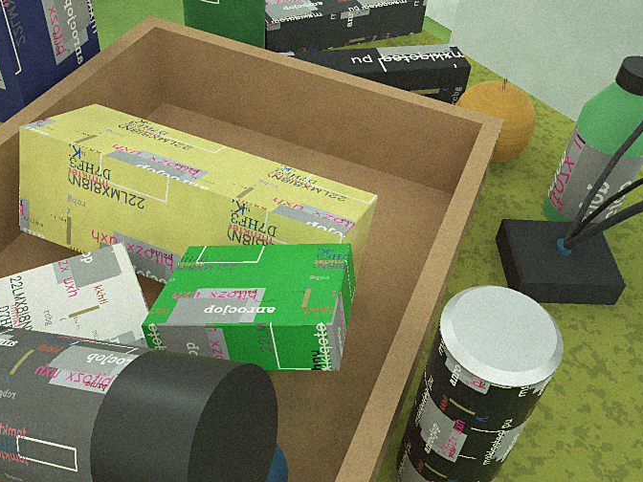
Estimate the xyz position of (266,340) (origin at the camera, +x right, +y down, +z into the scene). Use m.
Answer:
(-0.026, 0.047, 0.318)

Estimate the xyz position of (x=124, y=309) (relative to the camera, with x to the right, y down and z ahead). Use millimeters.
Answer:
(-106, 37, 369)

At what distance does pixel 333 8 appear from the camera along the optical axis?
0.67 meters

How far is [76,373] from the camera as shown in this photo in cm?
25.0

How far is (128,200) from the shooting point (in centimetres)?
40.4

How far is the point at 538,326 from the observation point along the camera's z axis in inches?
11.08

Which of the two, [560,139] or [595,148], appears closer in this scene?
[595,148]

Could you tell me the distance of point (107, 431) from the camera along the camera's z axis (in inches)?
9.13

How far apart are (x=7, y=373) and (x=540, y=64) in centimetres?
76.7

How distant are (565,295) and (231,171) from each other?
0.798 ft

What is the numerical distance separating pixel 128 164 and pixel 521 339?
0.798 ft

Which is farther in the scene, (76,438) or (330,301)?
(330,301)

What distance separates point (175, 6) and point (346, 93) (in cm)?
177.8

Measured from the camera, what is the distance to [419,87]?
0.61m

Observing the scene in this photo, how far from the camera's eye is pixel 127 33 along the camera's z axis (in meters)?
0.54

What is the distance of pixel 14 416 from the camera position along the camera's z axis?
24.9 cm
